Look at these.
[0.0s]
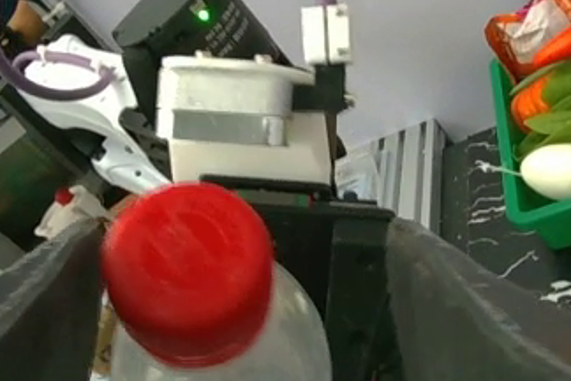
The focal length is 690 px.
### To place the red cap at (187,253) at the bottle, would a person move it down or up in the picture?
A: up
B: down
B

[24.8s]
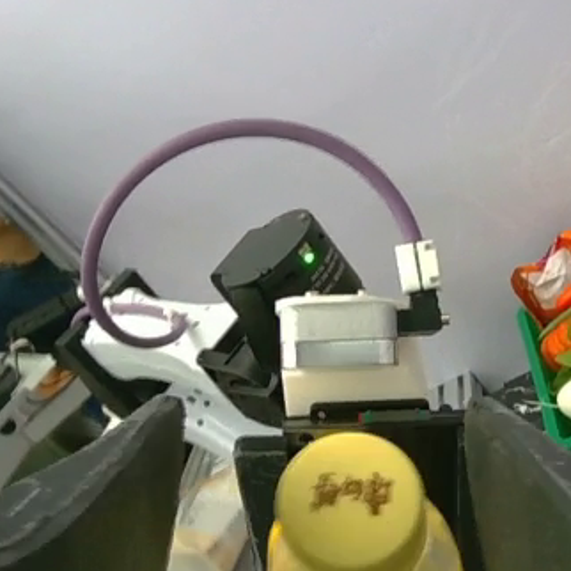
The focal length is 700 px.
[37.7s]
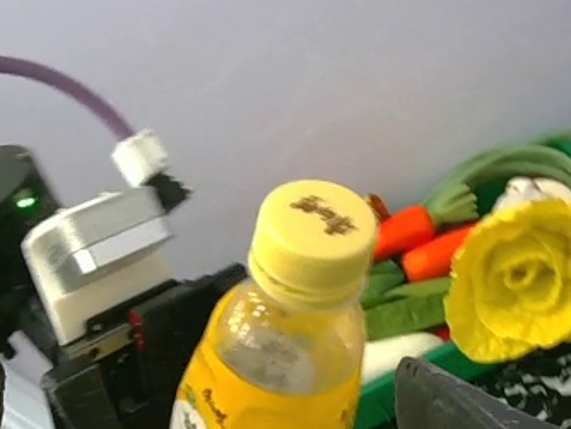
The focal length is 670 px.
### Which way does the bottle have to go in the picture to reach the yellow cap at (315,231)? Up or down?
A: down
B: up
B

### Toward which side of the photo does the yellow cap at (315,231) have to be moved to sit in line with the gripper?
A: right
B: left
B

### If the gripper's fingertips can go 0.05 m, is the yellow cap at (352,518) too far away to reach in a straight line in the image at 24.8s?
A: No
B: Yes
A

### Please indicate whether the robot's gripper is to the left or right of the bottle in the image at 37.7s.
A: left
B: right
A

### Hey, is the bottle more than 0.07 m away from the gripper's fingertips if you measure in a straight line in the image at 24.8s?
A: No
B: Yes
A

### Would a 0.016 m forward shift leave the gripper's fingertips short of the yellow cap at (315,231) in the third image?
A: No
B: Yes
B

